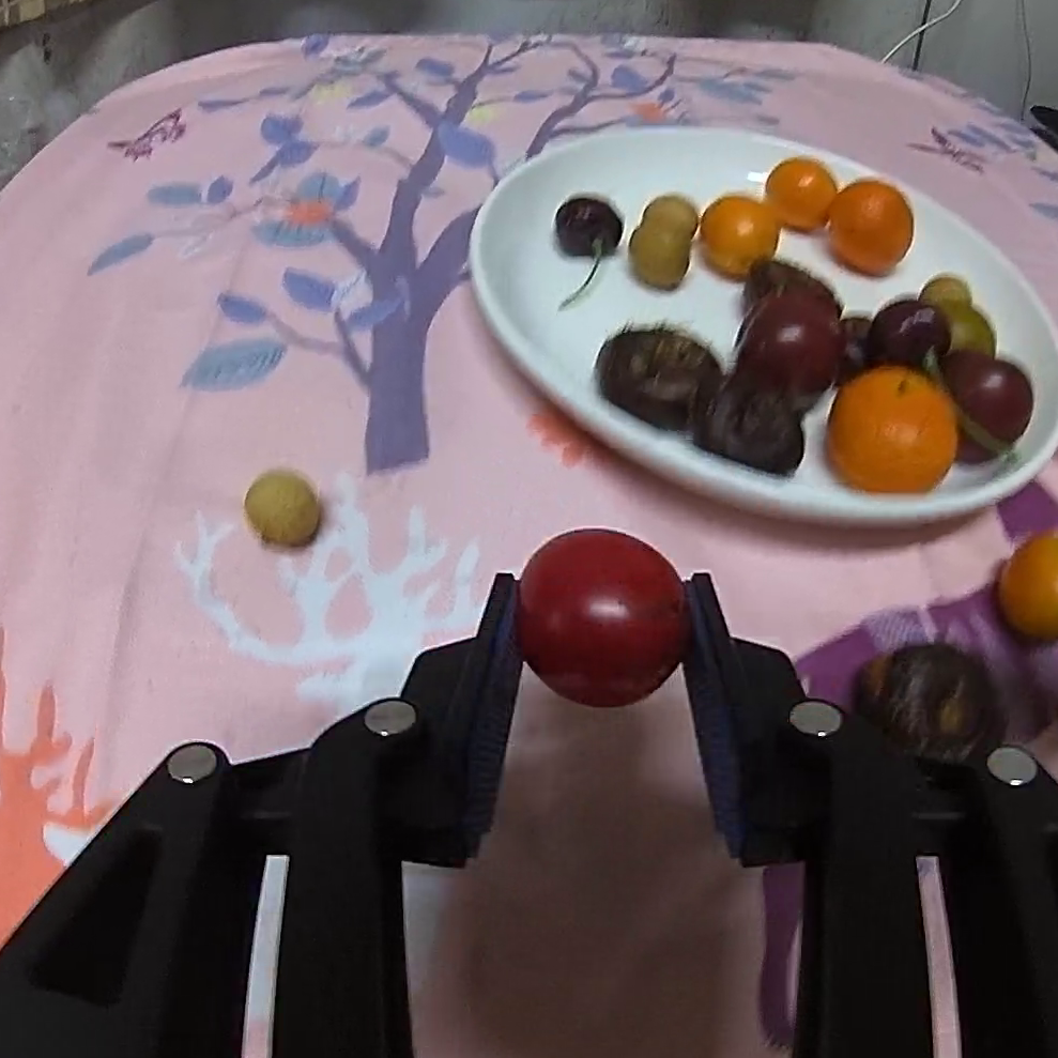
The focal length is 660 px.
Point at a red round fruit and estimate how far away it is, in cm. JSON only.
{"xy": [599, 610], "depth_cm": 10.5}
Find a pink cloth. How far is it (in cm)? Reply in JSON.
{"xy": [261, 306], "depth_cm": 25.3}
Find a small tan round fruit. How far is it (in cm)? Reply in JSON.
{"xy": [285, 508], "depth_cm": 17.6}
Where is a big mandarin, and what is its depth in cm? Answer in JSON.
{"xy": [890, 417], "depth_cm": 18.7}
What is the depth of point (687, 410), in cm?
20.0
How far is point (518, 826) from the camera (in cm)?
13.8
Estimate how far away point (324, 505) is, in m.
0.196
